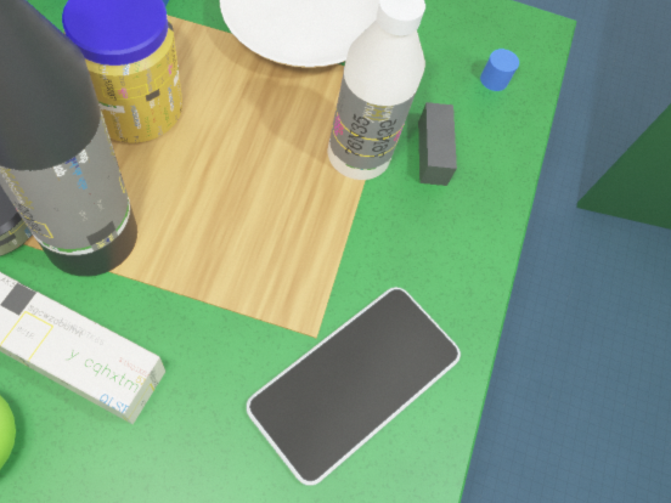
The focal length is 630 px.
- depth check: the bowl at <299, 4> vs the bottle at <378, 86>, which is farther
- The bowl.
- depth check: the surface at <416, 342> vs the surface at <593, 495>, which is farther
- The surface at <593, 495>.
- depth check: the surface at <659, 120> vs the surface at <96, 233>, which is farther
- The surface at <659, 120>.
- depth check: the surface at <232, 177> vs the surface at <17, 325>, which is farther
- The surface at <232, 177>.
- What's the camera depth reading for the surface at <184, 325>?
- Approximately 47.8 cm.
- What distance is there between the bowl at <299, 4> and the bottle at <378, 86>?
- Approximately 23.7 cm.
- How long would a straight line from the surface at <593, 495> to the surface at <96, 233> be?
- Approximately 108.4 cm.
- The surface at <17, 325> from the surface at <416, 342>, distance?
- Approximately 29.3 cm.
